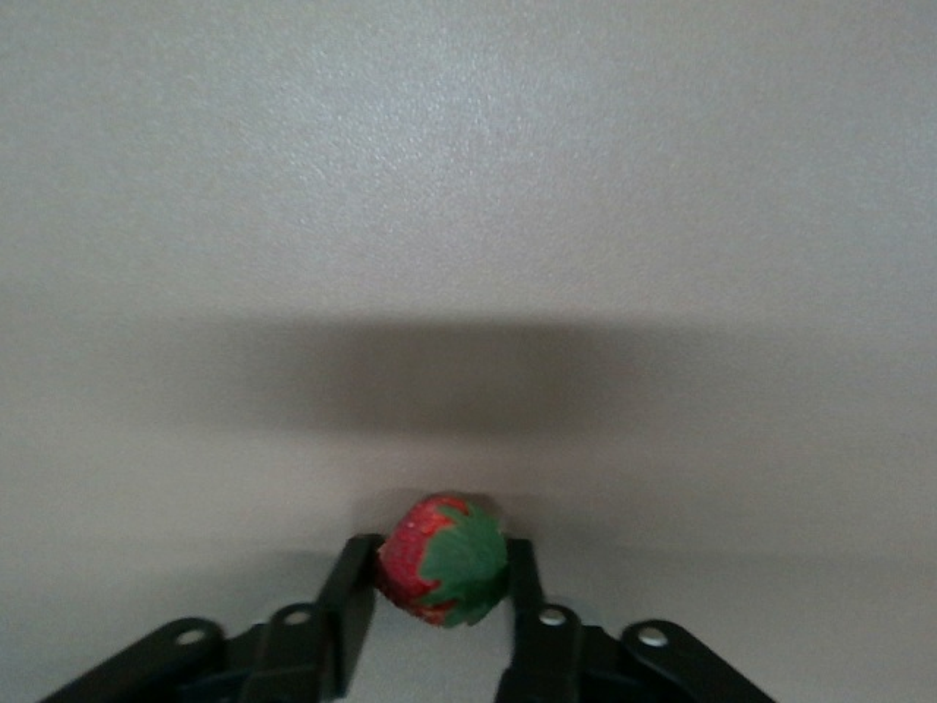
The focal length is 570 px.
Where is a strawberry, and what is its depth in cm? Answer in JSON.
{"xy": [444, 555], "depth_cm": 13.7}
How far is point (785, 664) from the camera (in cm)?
16.5
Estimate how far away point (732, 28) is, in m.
0.131
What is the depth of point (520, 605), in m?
0.124
